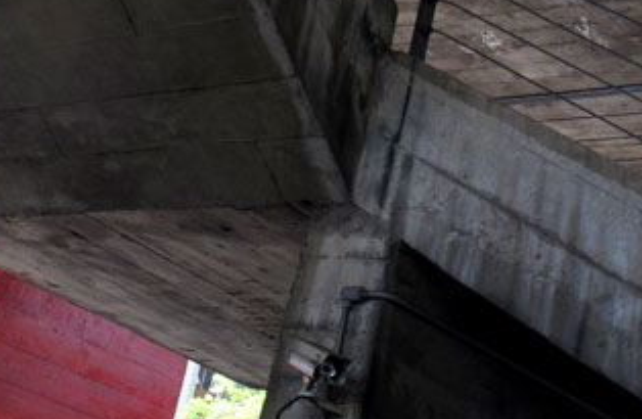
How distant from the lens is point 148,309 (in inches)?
292

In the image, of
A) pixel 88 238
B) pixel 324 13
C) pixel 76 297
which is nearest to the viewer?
pixel 324 13

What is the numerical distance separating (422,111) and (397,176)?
345 millimetres

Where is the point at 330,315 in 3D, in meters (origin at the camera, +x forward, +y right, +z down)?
(5.08, 0.04, 0.46)

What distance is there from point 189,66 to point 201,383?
1351 inches

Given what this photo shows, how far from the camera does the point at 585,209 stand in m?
5.09

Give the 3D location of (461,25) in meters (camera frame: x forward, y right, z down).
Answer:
(9.03, 1.10, -1.45)

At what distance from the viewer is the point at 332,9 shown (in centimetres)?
490

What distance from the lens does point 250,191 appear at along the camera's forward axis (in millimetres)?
5210

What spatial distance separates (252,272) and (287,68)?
1.88 metres

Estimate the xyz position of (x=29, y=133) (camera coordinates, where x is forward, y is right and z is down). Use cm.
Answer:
(542, -135, -35)

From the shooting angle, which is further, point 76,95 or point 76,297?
point 76,297

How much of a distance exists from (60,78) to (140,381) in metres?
5.04

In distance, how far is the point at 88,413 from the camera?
29.8 ft

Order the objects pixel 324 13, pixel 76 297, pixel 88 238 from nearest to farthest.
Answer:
pixel 324 13 < pixel 88 238 < pixel 76 297

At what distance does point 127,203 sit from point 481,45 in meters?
4.55

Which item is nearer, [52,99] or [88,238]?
[52,99]

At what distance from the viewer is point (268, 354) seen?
8362 millimetres

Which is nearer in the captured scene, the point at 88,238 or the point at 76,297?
the point at 88,238

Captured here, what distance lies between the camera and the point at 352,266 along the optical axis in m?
5.10

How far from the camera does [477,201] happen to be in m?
5.17

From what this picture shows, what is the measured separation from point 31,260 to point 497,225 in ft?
9.46

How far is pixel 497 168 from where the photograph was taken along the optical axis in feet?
17.0
